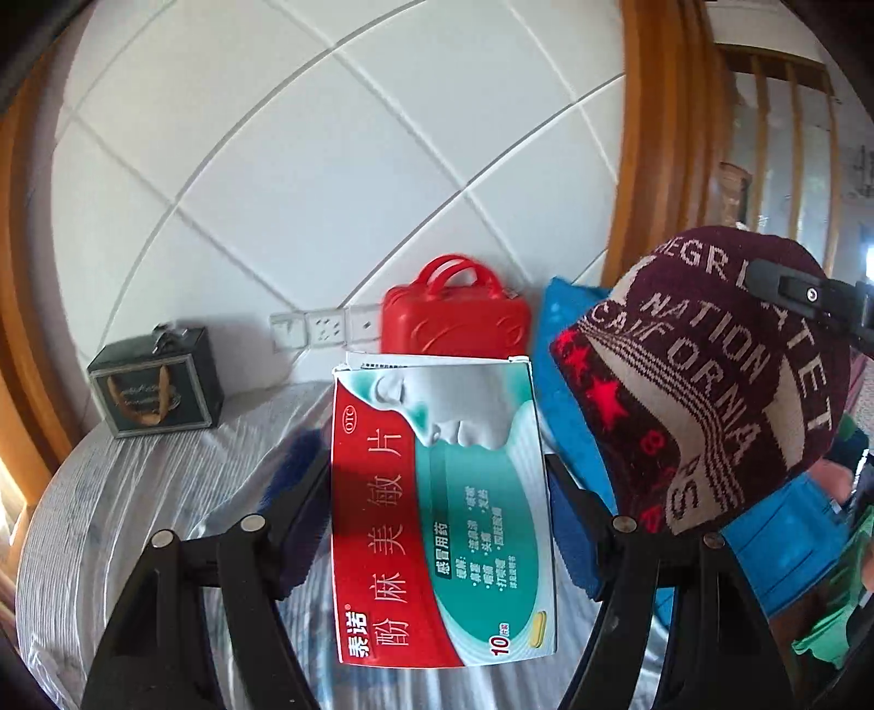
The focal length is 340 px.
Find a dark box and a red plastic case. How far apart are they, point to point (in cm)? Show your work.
Dark box: at (156, 383), depth ≈ 46.0 cm
Red plastic case: at (480, 319), depth ≈ 60.4 cm
Offset across the image ≈ 60.8 cm
Depth offset = 60.4 - 46.0 = 14.4 cm
Distance = sqrt(offset across the image^2 + depth offset^2) = sqrt(60.8^2 + 14.4^2) = 62.5 cm
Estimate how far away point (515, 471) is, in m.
0.094
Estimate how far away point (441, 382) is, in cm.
10.5
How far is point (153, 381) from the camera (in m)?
0.456
